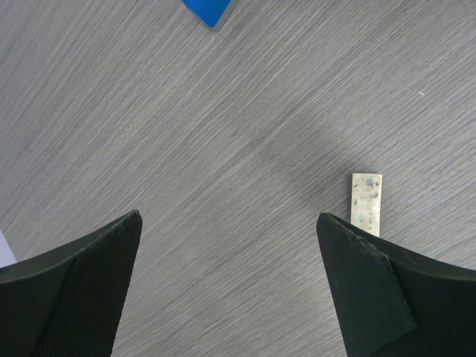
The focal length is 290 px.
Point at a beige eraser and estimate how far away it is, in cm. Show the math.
Position in the image: (366, 184)
Opposite edges: (352, 203), (380, 205)
Apparent size = sqrt((380 - 352)^2 + (205 - 203)^2) = 28 px
Real size ≈ 1.9 cm
Distance = focal length * real size / apparent size = 290 * 1.9 / 28 = 19.7 cm
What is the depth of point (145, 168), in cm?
29.9
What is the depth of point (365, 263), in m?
0.10
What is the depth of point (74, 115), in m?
0.33
